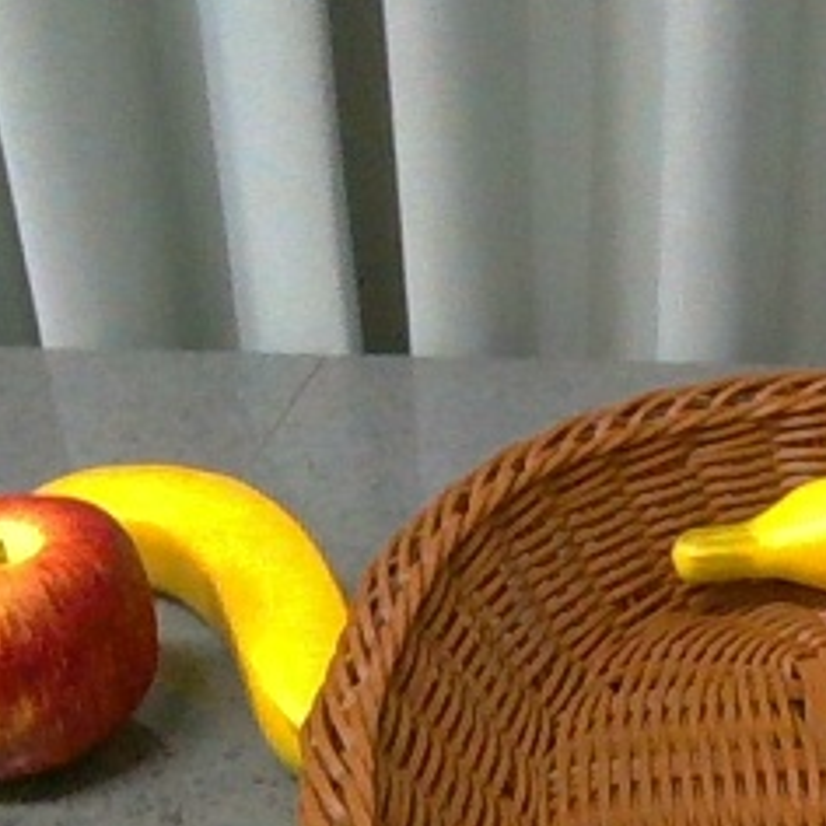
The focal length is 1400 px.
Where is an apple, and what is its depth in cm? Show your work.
Pixel: (8, 603)
Endpoints: (8, 495), (8, 778)
Span in pixels = 778 - 495 = 283 px
True span: about 7.4 cm
Depth = focal length * true span / span in pixels = 1400 * 7.4 / 283 = 36.6 cm
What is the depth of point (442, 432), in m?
0.57
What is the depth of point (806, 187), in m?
0.63
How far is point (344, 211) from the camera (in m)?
0.62
